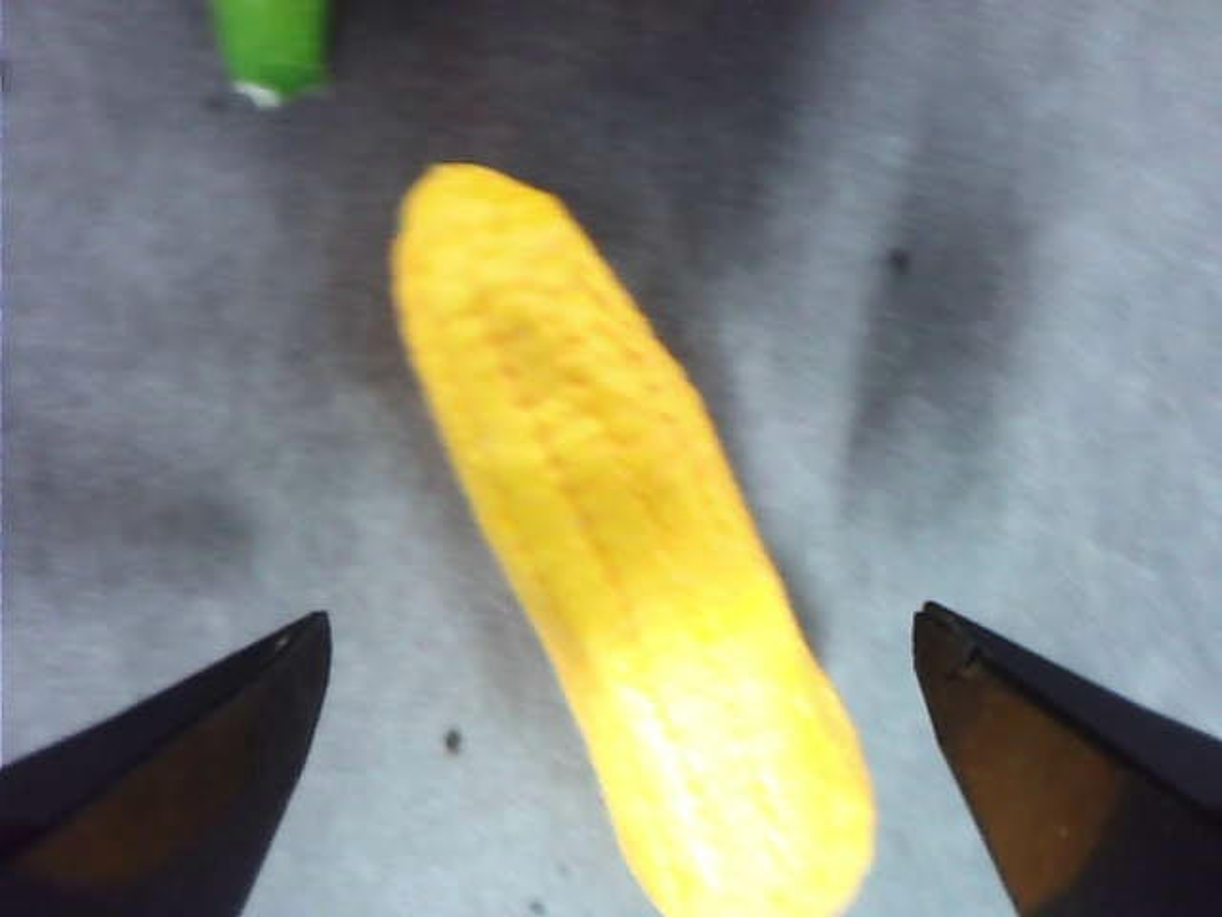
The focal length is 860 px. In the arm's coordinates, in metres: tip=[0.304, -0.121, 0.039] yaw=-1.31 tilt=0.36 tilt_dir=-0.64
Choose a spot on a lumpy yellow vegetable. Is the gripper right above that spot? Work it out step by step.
Lumpy yellow vegetable: at (631, 633)
Spot straight below the gripper: (624, 635)
Gap right in the picture ≈ -0.002 m
Gap up in the picture ≈ 0.004 m
Picture right, in the arm's axes = (cos(yaw), sin(yaw)) = (cos(-1.31), sin(-1.31)) = (0.258, -0.966)
Picture up, in the arm's axes = (-sin(yaw), cos(yaw)) = (0.966, 0.258)
Move = gap right · picture right + gap up · picture up = -0.002 · (0.258, -0.966) + 0.004 · (0.966, 0.258) = (0.003, 0.003) m
New position = tip + move = (0.304, -0.121) + (0.003, 0.003) = (0.307, -0.118) m
Length of the move = √(0.003² + 0.003²) = 0.004 m
Lined up (within 0.02 m)? 0.004 < 0.02, so yes
